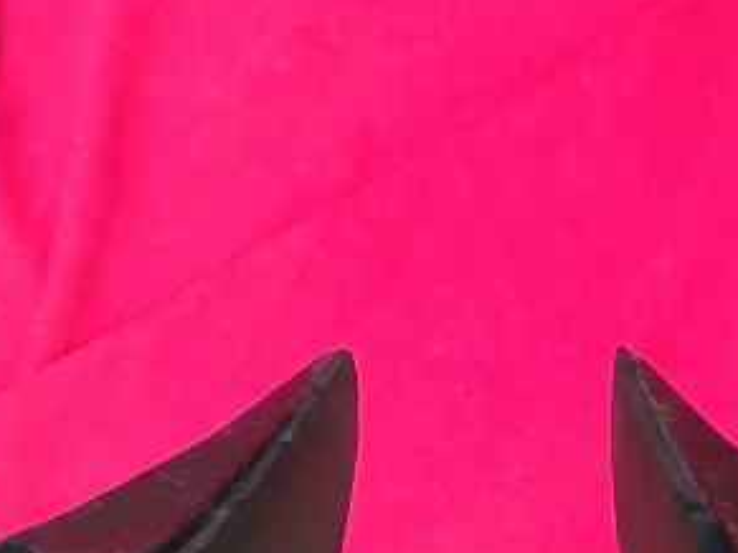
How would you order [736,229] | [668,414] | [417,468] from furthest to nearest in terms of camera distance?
[417,468]
[736,229]
[668,414]

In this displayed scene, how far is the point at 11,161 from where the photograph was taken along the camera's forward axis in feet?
1.125

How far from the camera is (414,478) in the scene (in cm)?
29.0

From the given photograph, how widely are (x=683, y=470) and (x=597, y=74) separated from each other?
0.173 meters

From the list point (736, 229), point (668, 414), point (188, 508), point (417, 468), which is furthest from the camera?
point (417, 468)

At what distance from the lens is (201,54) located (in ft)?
1.000

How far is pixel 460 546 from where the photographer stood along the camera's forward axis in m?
0.286

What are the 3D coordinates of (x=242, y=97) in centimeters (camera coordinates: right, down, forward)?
(-3.6, -5.3, 30.0)

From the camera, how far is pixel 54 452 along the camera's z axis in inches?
13.80

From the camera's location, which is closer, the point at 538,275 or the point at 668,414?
the point at 668,414

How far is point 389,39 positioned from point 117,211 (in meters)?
0.108

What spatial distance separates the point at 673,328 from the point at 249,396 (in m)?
0.133

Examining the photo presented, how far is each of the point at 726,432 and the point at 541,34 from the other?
11.3 centimetres

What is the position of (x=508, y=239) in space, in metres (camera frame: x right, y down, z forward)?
(0.038, -0.010, 0.267)

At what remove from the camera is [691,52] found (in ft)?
0.778

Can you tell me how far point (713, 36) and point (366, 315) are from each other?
0.123 meters

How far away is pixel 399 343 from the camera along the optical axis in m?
0.287

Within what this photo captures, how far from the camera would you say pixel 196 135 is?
0.310 metres

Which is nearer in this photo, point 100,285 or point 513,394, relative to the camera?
point 513,394

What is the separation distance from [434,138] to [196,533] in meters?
0.200

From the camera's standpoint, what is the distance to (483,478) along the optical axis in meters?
0.280

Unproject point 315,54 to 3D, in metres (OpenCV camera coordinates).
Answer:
(-0.014, -0.063, 0.287)

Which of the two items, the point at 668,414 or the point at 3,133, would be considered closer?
the point at 668,414
